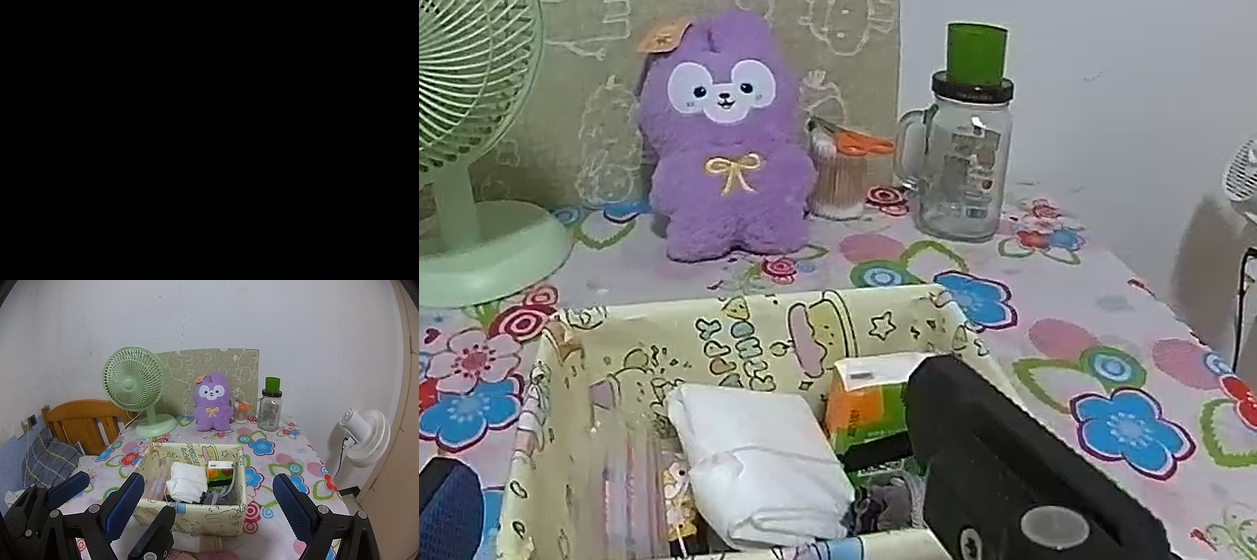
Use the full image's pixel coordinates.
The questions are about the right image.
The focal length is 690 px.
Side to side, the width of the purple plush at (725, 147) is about 0.136 metres.
